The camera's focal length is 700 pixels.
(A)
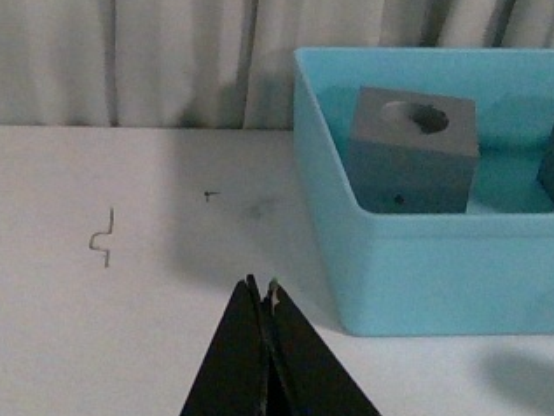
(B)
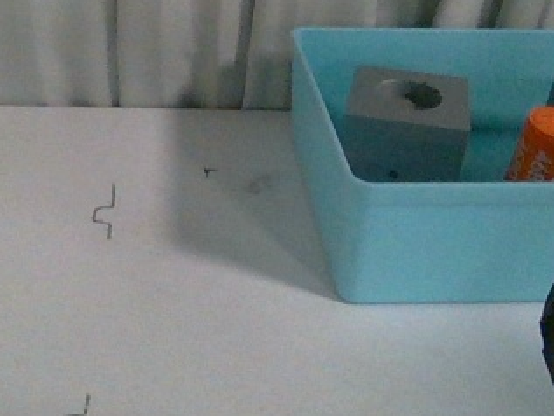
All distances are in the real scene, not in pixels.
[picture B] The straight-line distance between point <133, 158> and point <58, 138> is 3.0 inches.
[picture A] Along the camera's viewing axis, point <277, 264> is 20.3 inches out.
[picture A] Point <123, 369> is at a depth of 16.8 inches.
